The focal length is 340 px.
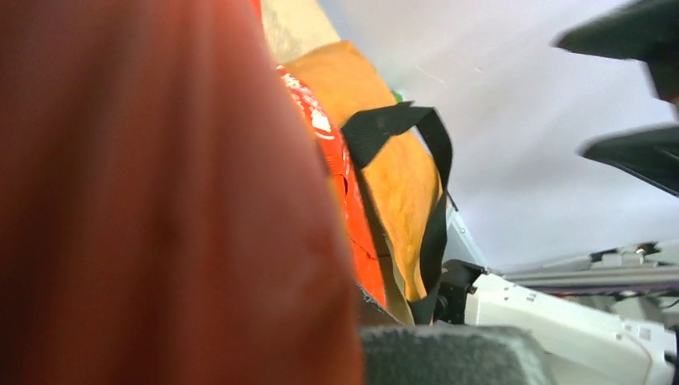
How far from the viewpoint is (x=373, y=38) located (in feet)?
2.066

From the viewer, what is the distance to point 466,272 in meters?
0.466

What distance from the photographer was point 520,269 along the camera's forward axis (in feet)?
2.569

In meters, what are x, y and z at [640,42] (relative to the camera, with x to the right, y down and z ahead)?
(0.212, -0.110, 0.244)

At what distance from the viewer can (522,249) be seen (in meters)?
0.749

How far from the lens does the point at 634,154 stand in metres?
0.205

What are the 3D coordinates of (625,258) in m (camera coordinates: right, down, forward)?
(0.538, 0.121, 0.651)

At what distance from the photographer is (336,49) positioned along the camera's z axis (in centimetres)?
45.2

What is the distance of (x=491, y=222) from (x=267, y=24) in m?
0.582

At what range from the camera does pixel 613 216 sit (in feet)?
2.052

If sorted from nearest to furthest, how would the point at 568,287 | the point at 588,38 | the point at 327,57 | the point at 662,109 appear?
1. the point at 588,38
2. the point at 327,57
3. the point at 662,109
4. the point at 568,287

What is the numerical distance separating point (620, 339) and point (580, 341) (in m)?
0.034

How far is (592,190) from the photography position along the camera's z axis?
0.608m

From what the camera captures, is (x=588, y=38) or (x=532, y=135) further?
(x=532, y=135)

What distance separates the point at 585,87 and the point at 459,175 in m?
0.264

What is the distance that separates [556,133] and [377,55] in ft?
1.124

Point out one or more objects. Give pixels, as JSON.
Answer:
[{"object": "snack bag", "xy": [160, 201]}]

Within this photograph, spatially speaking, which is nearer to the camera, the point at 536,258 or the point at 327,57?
the point at 327,57
